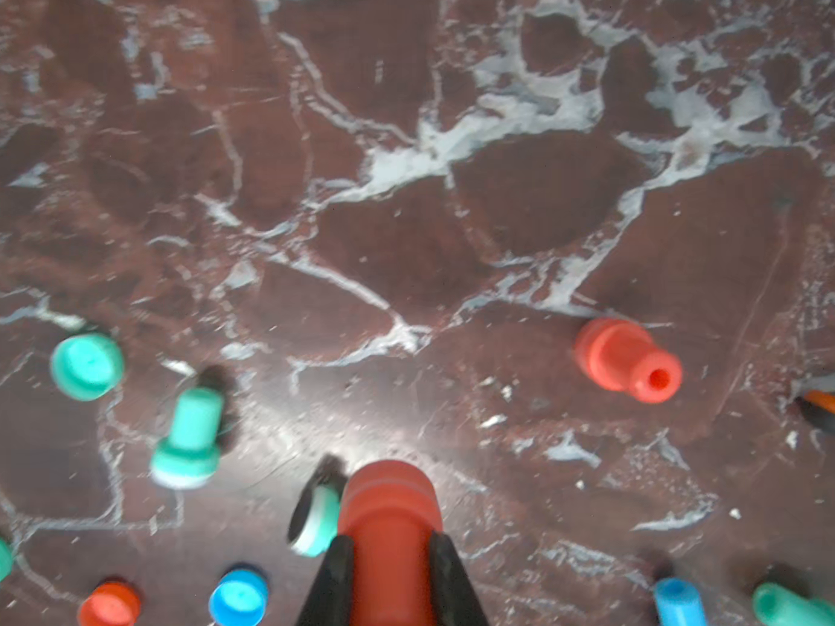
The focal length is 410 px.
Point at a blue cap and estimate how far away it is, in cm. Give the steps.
Pixel: (238, 601)
Endpoints: (217, 585), (263, 616)
Span in the image = sqrt((263 - 217)^2 + (616 - 585)^2) = 55 px
Actual span: about 2.7 cm
Depth = focal length * actual span / span in the image = 410 * 2.7 / 55 = 20.1 cm
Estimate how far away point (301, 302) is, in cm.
17.6
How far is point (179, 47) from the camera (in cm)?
15.7
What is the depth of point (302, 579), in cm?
20.5
